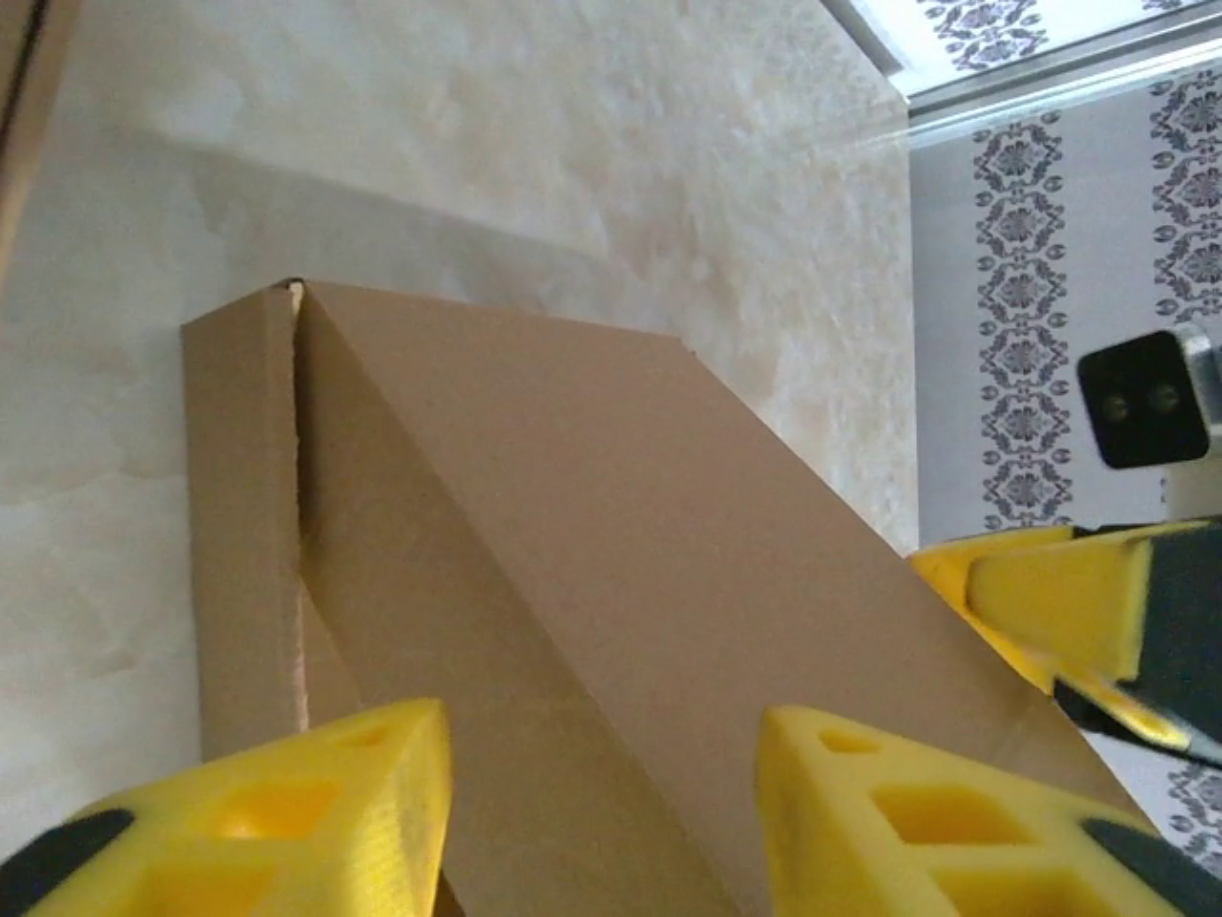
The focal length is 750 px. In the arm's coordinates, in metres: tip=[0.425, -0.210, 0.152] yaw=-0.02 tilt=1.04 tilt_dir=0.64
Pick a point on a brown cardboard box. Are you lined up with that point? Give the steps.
Brown cardboard box: at (541, 530)
Where the gripper would land if it went straight down: (143, 642)
Gap right in the picture ≈ 0.029 m
Gap up in the picture ≈ 0.027 m
Picture right, in the arm's axes = (cos(yaw), sin(yaw)) = (cos(-0.02), sin(-0.02)) = (1.000, -0.020)
Picture up, in the arm's axes = (-sin(yaw), cos(yaw)) = (0.020, 1.000)
Move = gap right × picture right + gap up × picture up = 0.029 × (1.000, -0.020) + 0.027 × (0.020, 1.000) = (0.030, 0.026) m
Goal = tip + move = (0.425, -0.210) + (0.030, 0.026) = (0.455, -0.184) m
Distance to move = √(0.030² + 0.026²) = 0.040 m
Lined up (within 0.02 m)? 0.040 ≥ 0.02, so no
